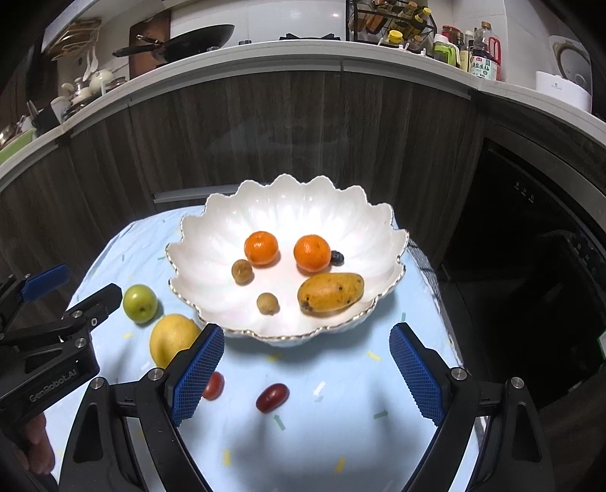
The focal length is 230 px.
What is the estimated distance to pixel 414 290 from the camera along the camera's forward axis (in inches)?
10.48

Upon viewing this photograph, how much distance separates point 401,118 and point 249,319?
56.6cm

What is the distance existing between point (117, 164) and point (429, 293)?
2.923ft

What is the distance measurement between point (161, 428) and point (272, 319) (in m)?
0.202

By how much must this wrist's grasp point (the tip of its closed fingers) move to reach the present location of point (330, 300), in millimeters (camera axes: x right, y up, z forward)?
(23, -2, 97)

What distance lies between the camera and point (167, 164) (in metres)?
0.559

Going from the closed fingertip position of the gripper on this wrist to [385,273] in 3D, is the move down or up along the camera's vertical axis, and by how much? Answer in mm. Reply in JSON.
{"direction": "up", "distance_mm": 23}

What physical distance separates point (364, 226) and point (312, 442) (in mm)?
274

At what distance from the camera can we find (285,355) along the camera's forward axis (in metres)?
0.222

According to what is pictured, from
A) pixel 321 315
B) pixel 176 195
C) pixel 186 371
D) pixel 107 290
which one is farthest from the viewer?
pixel 176 195

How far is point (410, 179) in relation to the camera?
59.1cm

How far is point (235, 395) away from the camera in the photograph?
0.189 m

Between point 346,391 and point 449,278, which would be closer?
point 346,391

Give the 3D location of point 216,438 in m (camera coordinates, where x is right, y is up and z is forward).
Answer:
(-0.081, -0.160, 0.154)

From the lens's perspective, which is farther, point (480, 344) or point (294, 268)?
point (480, 344)

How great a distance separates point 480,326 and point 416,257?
427 millimetres

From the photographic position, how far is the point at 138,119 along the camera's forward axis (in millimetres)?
445

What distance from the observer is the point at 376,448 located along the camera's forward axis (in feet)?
0.483

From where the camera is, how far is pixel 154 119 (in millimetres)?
455

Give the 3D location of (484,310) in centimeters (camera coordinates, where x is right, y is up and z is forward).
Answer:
(49.8, -13.7, 50.4)

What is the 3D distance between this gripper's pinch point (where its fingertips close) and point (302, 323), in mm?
114

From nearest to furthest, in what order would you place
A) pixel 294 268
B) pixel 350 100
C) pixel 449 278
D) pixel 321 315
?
1. pixel 321 315
2. pixel 294 268
3. pixel 350 100
4. pixel 449 278

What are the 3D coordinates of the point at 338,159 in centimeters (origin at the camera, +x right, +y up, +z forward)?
(8.5, 26.4, 56.6)

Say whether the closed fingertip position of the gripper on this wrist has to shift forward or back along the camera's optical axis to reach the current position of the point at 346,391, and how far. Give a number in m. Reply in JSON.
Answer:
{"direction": "forward", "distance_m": 0.062}

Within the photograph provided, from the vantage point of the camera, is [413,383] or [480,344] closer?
[413,383]

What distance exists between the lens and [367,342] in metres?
0.228

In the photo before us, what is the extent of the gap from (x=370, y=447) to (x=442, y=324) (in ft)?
0.508
